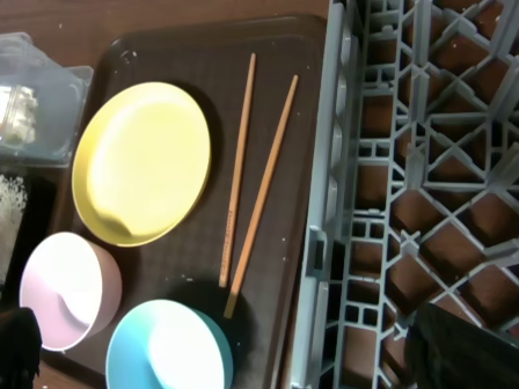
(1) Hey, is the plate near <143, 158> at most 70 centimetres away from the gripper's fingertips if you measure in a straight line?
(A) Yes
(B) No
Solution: A
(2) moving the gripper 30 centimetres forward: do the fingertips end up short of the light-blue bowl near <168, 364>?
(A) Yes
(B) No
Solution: B
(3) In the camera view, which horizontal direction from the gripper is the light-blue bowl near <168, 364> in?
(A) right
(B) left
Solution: B
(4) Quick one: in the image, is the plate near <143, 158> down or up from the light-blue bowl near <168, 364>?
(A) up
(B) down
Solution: A
